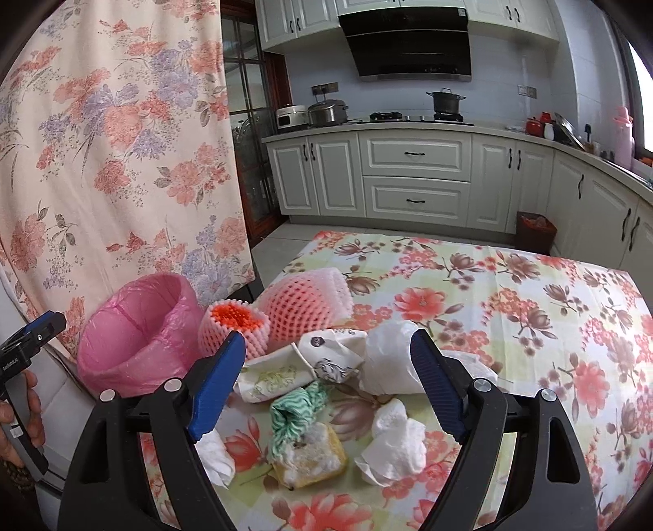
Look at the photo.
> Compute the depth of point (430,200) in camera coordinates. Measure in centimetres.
153.6 centimetres
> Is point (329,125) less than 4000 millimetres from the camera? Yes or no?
yes
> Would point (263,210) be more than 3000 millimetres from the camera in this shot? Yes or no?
no
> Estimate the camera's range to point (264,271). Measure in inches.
64.8 inches
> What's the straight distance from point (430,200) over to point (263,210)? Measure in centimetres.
142.8 centimetres
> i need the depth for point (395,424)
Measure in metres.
0.189 metres
